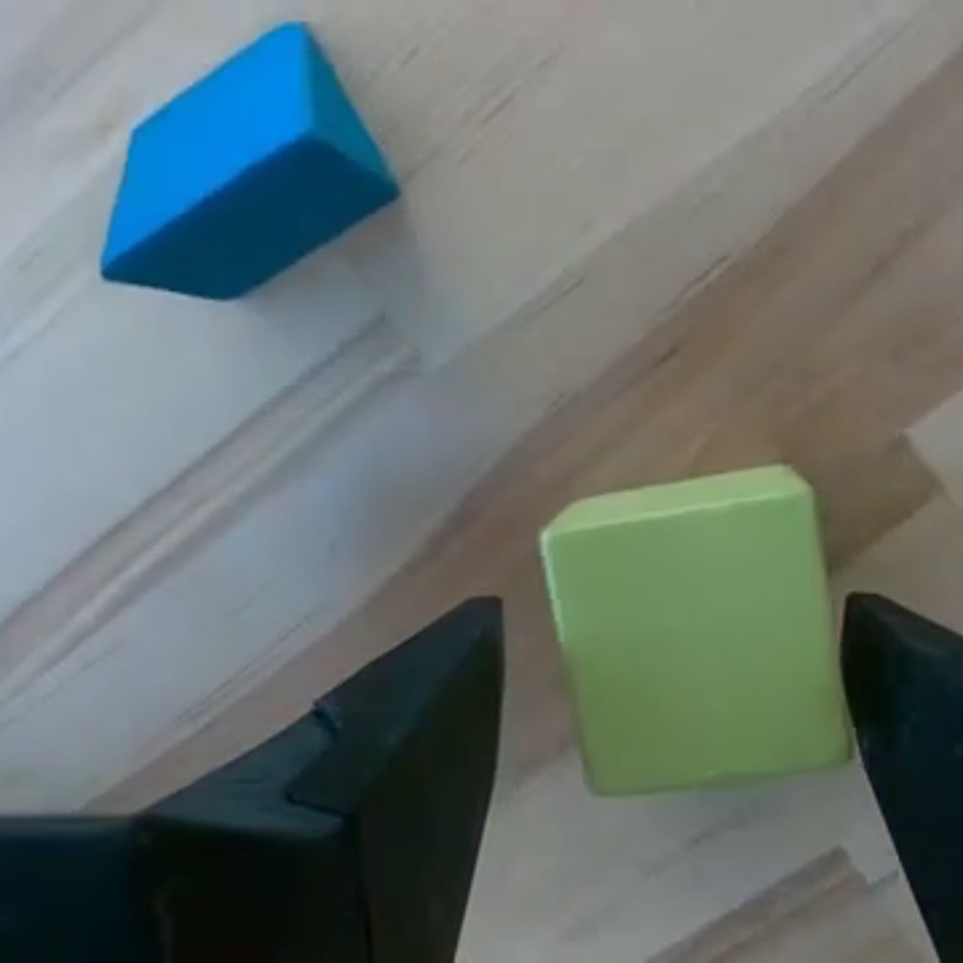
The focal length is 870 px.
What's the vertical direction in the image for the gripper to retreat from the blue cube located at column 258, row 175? down
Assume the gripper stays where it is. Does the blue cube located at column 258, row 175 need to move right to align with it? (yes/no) yes
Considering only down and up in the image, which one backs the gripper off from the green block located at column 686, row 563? down
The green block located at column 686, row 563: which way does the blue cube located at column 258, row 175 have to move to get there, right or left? right
